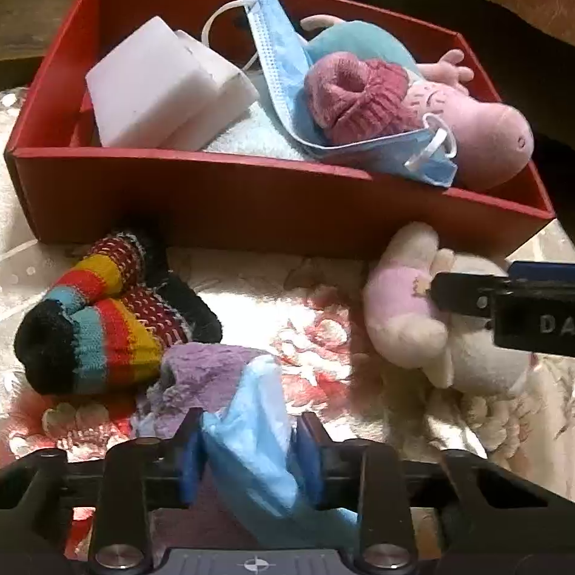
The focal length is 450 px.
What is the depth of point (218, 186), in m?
0.192
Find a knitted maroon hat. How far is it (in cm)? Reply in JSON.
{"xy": [356, 99], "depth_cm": 18.9}
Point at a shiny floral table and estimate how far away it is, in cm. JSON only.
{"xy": [305, 326], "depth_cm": 23.4}
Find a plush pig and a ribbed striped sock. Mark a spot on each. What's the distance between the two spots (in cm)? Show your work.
Plush pig: pixel (481, 132), depth ≈ 19.9 cm
Ribbed striped sock: pixel (108, 333), depth ≈ 16.6 cm
Offset in the image plane ≈ 19.9 cm
Depth offset = 19.9 − 16.6 = 3.3 cm
Straight-line distance = √(offset in the image plane² + depth offset²) = √(19.9² + 3.3²) = 20.2 cm
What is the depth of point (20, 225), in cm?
22.0
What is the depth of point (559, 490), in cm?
22.9
